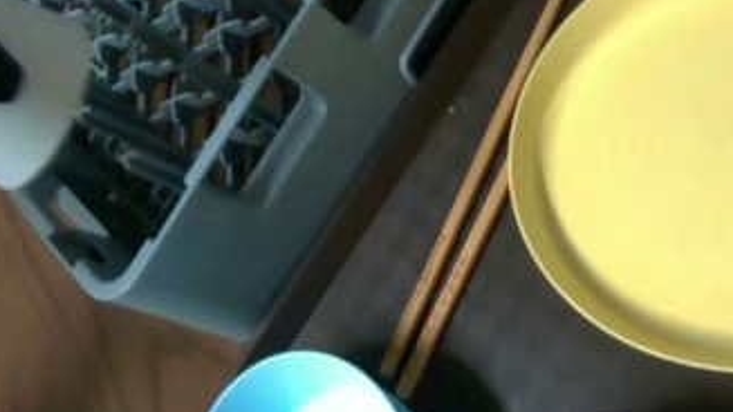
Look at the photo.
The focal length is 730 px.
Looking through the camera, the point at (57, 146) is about 30cm away.
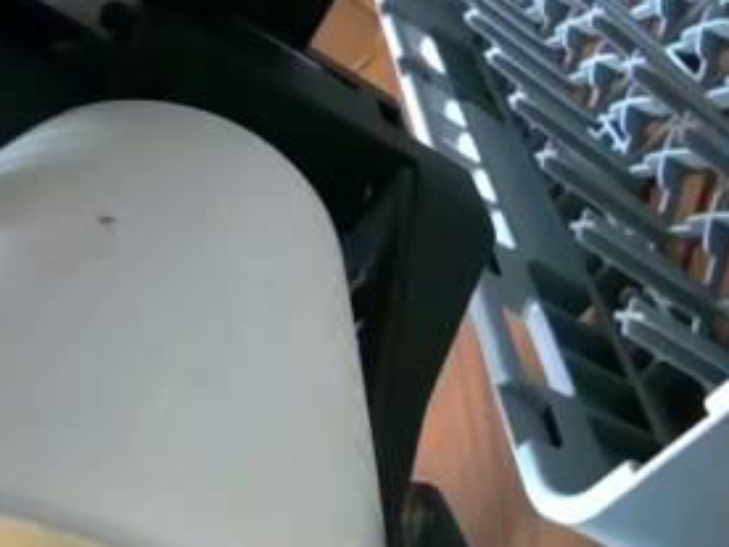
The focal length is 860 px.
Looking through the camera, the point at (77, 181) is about 9cm away.
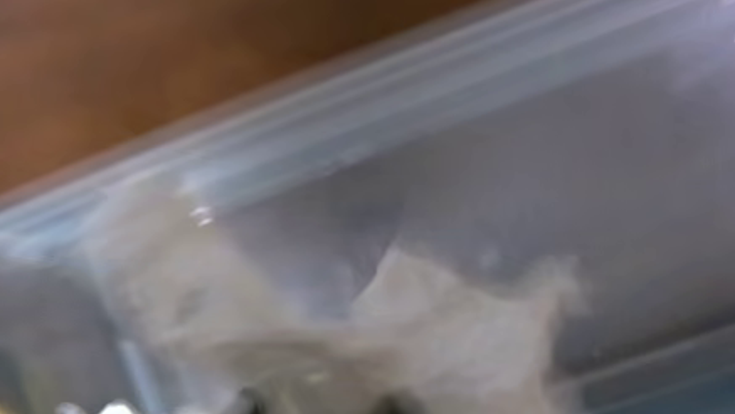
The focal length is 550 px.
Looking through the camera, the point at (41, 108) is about 23cm away.
